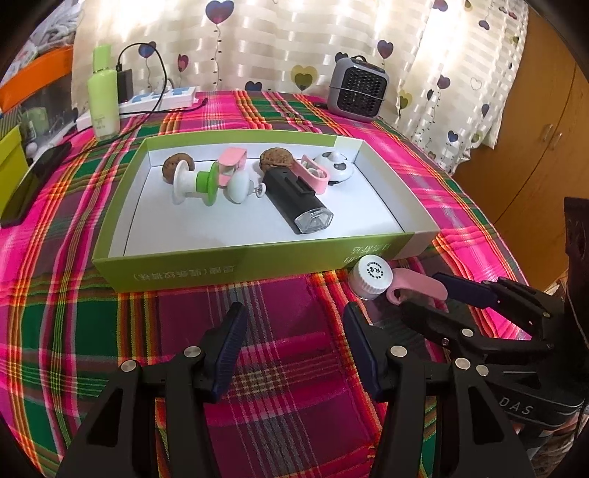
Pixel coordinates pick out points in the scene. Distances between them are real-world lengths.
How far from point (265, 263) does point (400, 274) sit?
9.1 cm

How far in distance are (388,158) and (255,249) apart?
0.960ft

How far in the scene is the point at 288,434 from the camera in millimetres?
88

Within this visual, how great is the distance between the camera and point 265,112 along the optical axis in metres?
0.34

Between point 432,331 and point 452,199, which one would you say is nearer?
point 432,331

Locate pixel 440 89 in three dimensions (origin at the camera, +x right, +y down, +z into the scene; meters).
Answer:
(0.561, -0.620, 0.571)

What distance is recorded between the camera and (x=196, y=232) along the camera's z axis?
15.3cm

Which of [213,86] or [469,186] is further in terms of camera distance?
[469,186]

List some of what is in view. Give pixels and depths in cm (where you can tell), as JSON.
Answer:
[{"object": "white-and-green spool", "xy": [191, 182], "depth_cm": 15.2}, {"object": "power strip", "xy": [161, 99], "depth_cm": 28.3}, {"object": "wooden cabinet", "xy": [534, 129]}, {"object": "green lotion bottle", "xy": [102, 94]}, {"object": "dark phone", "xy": [32, 180]}, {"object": "black torch", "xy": [295, 197], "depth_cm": 16.6}]

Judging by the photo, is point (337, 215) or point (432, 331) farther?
point (337, 215)

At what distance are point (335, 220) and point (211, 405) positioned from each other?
164mm

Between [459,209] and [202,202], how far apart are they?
336mm

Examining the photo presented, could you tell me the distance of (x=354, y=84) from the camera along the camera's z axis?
1.122 ft

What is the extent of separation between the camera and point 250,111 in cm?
32.9

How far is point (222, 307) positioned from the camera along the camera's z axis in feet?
0.41

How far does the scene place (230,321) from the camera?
0.319 feet

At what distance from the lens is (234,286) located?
0.441ft

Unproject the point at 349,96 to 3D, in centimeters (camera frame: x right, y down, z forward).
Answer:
(10.6, -29.8, 36.0)
